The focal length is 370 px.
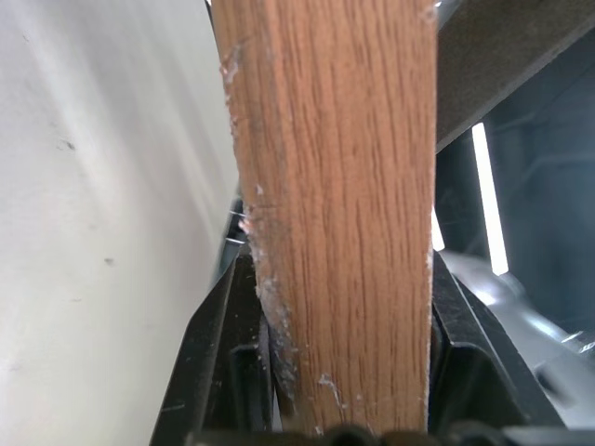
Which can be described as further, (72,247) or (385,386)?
(72,247)

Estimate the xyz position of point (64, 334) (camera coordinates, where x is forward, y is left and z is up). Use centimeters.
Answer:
(16.1, 10.4, -4.9)

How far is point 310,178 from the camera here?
0.051 metres

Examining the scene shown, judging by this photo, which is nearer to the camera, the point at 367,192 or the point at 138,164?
the point at 367,192

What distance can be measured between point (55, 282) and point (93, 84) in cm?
13.6

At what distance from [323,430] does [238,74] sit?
0.058m

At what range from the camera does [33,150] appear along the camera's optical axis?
0.566ft

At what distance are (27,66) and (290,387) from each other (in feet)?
0.694

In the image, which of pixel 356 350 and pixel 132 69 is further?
pixel 132 69

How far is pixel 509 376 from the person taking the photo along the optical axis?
5.5 cm

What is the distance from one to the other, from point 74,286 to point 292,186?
167mm

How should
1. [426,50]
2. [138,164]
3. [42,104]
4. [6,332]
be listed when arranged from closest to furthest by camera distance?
[426,50] < [6,332] < [42,104] < [138,164]

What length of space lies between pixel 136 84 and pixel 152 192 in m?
0.091

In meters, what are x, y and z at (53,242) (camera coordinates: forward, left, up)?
(0.169, 0.114, -0.009)

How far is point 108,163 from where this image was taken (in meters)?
0.226

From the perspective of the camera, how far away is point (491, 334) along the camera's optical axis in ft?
0.199

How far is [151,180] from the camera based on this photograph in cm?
26.8

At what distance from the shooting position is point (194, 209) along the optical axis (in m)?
0.327

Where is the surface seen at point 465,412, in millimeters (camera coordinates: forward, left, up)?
(61, -28, -32)

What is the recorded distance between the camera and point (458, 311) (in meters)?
0.065

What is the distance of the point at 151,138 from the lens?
285 mm

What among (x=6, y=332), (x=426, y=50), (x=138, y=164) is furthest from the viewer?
(x=138, y=164)

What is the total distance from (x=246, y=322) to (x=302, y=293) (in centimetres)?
1.5
